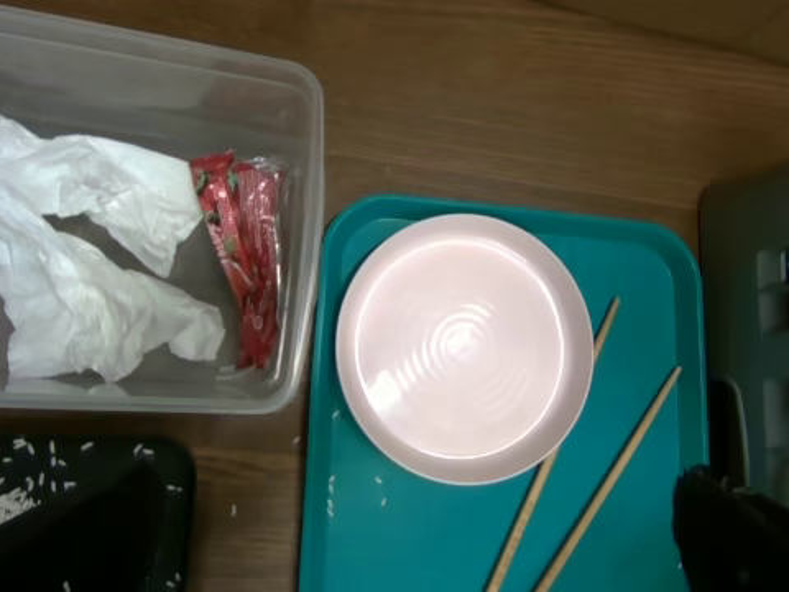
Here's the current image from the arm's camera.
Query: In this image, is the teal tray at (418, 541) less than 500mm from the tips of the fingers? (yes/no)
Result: yes
